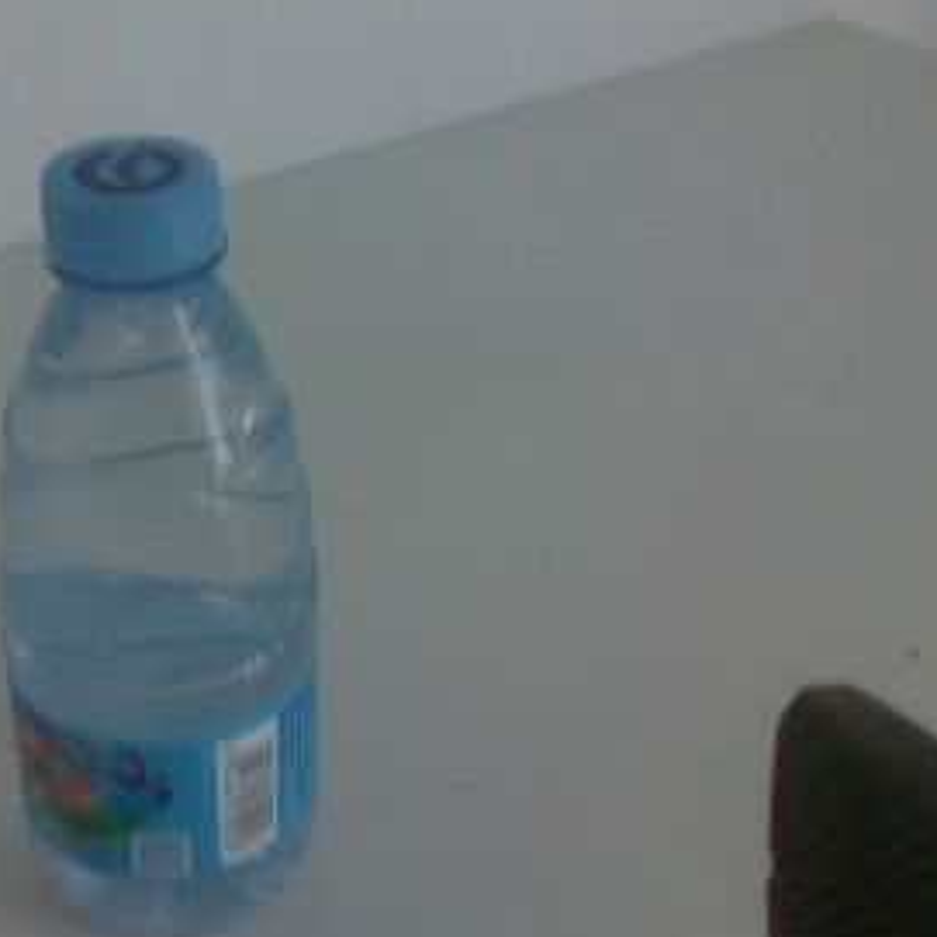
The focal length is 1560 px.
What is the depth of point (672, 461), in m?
0.494
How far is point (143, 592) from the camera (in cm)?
29.4
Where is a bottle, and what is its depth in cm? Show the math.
Pixel: (205, 734)
Opposite edges: (1, 537), (309, 537)
Size in the image = 309 - 1 = 308 px
True size ~ 6.5 cm
Depth = focal length * true size / size in the image = 1560 * 6.5 / 308 = 32.9 cm
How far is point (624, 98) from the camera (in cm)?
78.6
